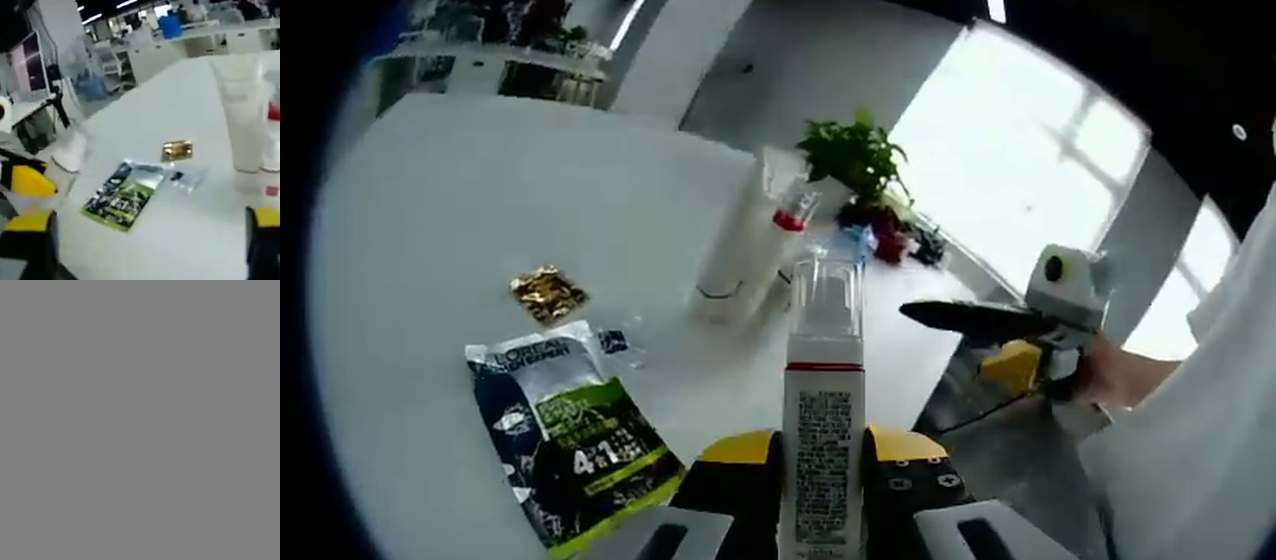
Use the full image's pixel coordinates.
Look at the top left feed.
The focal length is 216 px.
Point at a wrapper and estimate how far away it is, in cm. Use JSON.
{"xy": [177, 148], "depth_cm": 44.5}
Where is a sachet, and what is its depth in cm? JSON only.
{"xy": [125, 195], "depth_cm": 35.4}
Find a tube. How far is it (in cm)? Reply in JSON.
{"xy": [242, 117], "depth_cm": 24.7}
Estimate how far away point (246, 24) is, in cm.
259.2
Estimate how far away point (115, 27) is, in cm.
539.1
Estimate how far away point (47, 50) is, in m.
4.127
